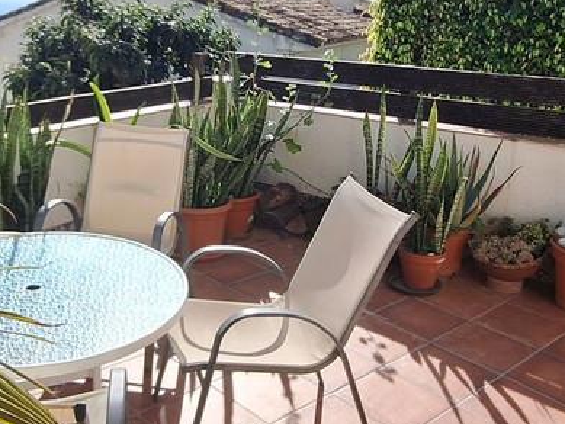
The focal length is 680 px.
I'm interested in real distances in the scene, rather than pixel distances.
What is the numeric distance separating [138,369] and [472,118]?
8.41 ft

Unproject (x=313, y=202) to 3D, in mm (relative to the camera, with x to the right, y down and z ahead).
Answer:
(175, -76, 4899)

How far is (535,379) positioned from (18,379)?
7.92 ft

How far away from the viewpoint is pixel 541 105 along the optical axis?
13.9ft

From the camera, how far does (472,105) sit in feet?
14.2

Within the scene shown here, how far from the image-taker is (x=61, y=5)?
321 inches

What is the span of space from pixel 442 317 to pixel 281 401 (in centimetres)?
122

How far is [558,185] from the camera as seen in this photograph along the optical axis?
407 cm

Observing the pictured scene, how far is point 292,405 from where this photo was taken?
2842 mm

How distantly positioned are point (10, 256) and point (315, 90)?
295 cm

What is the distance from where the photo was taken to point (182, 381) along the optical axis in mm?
2868

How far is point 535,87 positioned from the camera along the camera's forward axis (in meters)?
4.16

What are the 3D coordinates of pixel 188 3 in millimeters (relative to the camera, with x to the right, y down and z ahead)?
(-1367, -2906, 9261)

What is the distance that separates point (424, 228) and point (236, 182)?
122 centimetres

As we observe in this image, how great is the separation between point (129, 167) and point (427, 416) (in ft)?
5.55

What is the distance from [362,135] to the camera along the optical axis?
4613 millimetres

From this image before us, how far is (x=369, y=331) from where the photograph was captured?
3528 mm

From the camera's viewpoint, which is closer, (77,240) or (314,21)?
(77,240)

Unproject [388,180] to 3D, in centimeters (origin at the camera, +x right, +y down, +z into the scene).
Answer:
(62, -20, 439)
